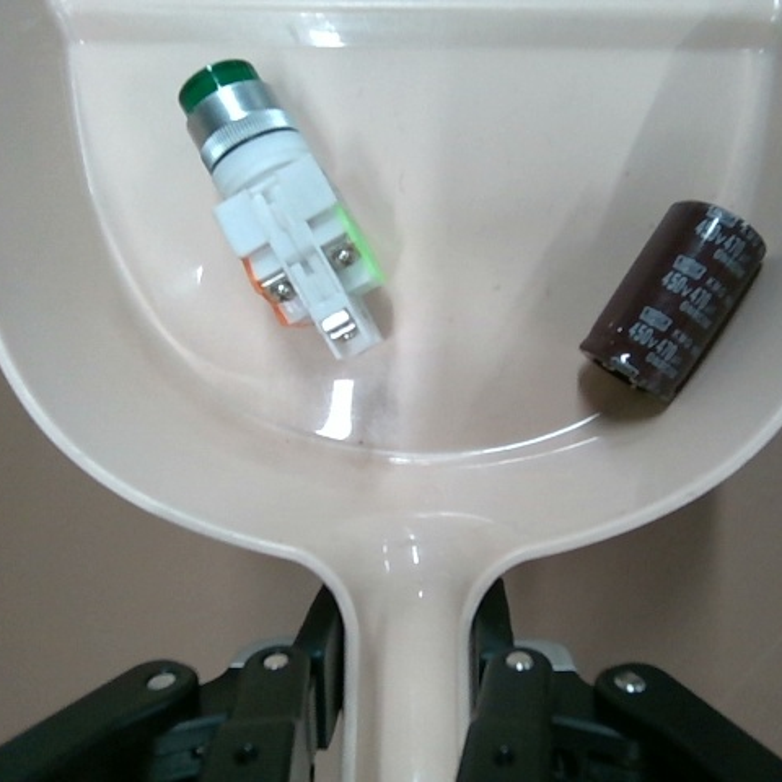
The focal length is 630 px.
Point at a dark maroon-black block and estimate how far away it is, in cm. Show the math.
Pixel: (675, 298)
Endpoints: (630, 266), (724, 327)
Size in pixels = sqrt((724 - 630)^2 + (327 - 266)^2) = 112 px
Physical size ≈ 3.4 cm
Depth = focal length * physical size / size in pixels = 630 * 3.4 / 112 = 19.1 cm
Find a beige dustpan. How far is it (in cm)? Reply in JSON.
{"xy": [494, 181], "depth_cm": 19.9}
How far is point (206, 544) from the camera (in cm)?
33.0
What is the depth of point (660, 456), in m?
0.168
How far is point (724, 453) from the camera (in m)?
0.149
